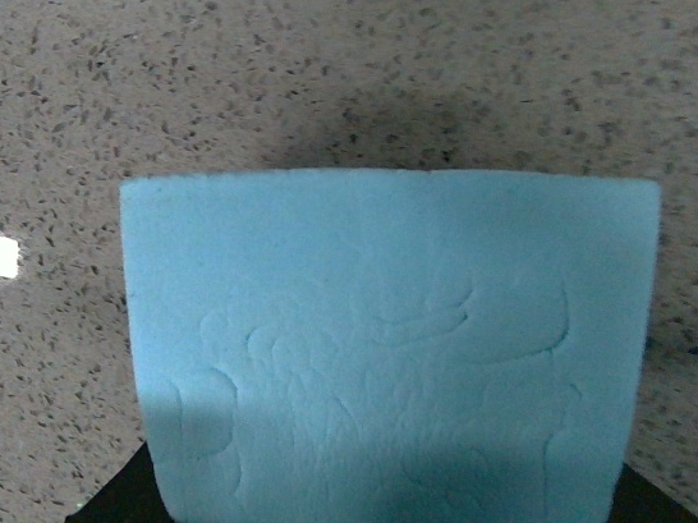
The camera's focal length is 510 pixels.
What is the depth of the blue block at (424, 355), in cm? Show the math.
Actual size: about 5.7 cm
Opposite edges: (132, 355), (642, 355)
Size in the image = 642 - 132 = 510 px
Depth = focal length * actual size / size in the image = 510 * 5.7 / 510 = 5.7 cm
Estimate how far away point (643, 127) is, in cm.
11.4
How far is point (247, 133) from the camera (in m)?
0.13
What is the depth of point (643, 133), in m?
0.11
